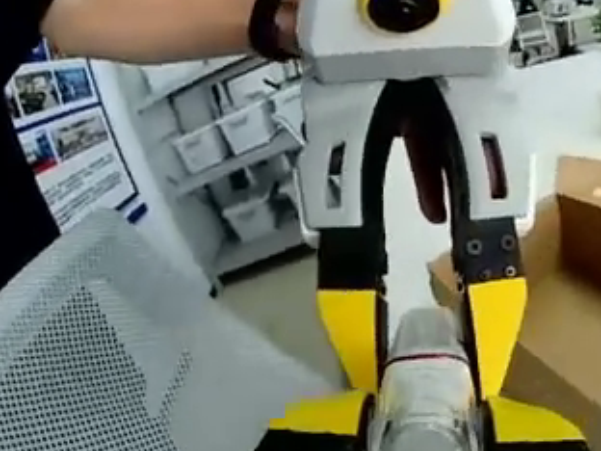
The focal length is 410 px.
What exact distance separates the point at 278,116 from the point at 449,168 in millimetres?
2306

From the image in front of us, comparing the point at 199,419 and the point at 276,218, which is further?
the point at 276,218

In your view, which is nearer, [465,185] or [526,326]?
[465,185]

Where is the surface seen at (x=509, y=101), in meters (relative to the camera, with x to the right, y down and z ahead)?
(0.078, -0.048, 0.135)

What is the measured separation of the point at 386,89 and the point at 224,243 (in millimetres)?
2731

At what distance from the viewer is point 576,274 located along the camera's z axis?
0.34m

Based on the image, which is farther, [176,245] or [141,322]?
[176,245]

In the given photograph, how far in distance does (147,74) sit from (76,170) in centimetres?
88.7

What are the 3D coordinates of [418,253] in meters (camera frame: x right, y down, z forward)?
(0.156, 0.038, 0.523)

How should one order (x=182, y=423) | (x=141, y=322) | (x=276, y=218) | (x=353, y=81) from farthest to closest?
(x=276, y=218), (x=141, y=322), (x=182, y=423), (x=353, y=81)

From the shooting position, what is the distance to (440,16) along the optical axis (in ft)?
0.35

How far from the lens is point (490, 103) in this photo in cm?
13.7

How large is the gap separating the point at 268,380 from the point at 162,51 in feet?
0.83

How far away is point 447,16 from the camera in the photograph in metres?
0.11

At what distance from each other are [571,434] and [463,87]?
0.12 metres

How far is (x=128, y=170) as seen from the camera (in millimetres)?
2073

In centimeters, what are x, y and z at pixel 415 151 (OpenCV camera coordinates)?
(4.9, -3.3, 17.1)

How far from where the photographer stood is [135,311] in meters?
0.27

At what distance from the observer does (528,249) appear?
0.34m

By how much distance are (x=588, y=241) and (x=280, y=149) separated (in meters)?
2.13

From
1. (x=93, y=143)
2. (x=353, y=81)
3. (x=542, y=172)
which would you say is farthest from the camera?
(x=93, y=143)

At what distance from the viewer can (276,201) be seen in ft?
8.70

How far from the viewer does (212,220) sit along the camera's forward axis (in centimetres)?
277.3
